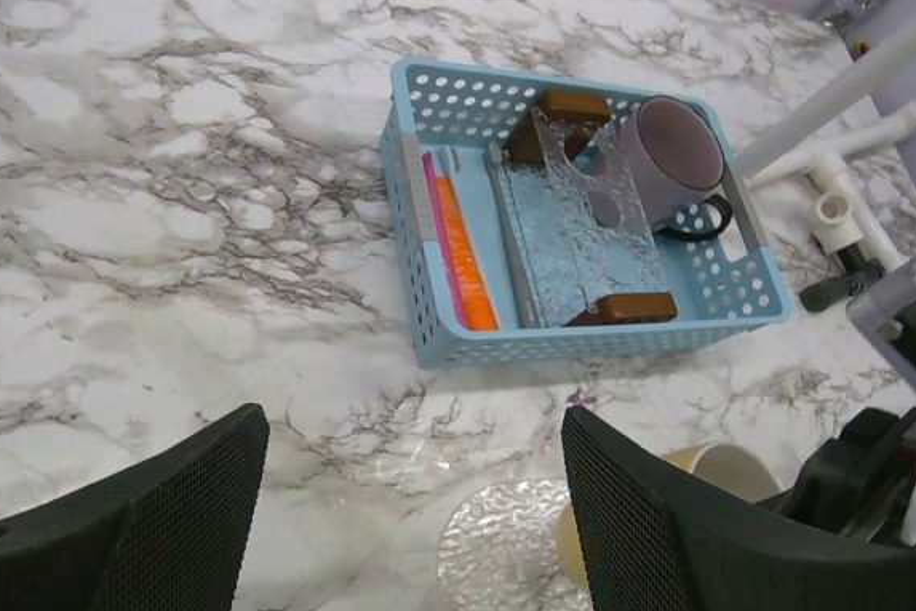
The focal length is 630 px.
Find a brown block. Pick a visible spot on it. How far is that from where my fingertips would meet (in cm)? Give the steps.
Where the fingertips would meet: pixel (413, 419), depth ≈ 14.9 cm
Brown block: pixel (625, 309), depth ≈ 41.9 cm
Forward = object depth − fingertip depth = 41.9 − 14.9 = 27.0 cm
Right of the fingertips ≈ 13.0 cm
Down from the fingertips ≈ -3.9 cm
Total distance = √(forward² + right² + down²) = √(27.0² + 13.0² + (-3.9)²) = 30.2 cm
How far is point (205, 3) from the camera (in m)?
0.489
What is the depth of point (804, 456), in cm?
54.4
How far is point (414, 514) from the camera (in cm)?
40.0
